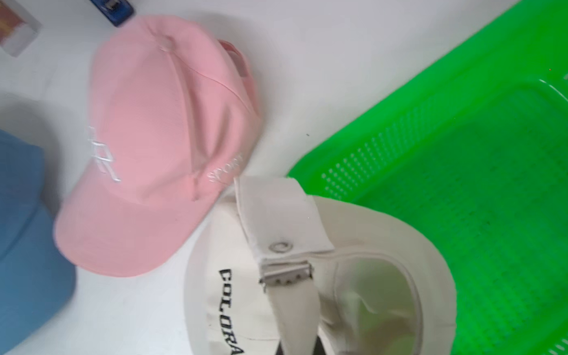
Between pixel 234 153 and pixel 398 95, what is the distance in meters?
0.167

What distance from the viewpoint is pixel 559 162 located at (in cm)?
27.7

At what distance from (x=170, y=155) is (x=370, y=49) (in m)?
0.267

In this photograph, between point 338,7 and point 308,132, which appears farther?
point 338,7

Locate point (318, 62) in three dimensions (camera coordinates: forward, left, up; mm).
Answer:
(356, -45, 135)

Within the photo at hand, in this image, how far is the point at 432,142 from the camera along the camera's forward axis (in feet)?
0.975

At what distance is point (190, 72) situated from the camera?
0.263m

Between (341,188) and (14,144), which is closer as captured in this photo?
(341,188)

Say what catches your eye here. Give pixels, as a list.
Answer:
- metal buckle [287,277]

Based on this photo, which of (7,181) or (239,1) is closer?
(7,181)

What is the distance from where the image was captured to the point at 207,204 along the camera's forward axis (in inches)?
12.29

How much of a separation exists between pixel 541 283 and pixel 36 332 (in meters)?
0.533

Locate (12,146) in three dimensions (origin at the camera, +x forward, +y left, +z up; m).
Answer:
(0.323, 0.304, 0.031)

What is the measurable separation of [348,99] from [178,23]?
0.196 meters

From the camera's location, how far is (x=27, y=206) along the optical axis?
312 mm

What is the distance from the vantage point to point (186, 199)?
0.984 ft

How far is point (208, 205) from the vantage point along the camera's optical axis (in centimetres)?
31.3

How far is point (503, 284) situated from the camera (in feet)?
0.833
